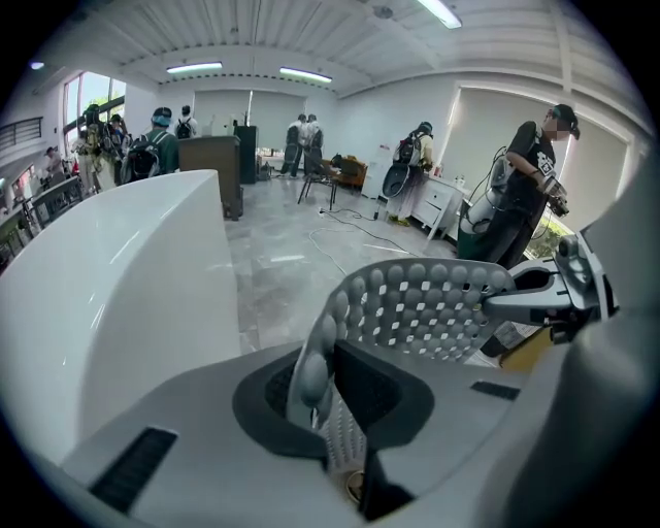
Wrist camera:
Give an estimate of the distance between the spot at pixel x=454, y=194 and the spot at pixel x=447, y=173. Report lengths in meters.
0.81 metres
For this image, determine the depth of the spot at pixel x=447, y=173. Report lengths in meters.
1.99 metres
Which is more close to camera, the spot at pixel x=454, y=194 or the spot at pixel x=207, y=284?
the spot at pixel x=207, y=284
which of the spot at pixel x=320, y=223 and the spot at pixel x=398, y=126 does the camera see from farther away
the spot at pixel x=398, y=126
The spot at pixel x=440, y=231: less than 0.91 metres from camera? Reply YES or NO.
NO
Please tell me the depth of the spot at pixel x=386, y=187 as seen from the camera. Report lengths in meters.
1.96 metres
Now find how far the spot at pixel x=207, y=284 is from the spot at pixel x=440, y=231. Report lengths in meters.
2.78 metres
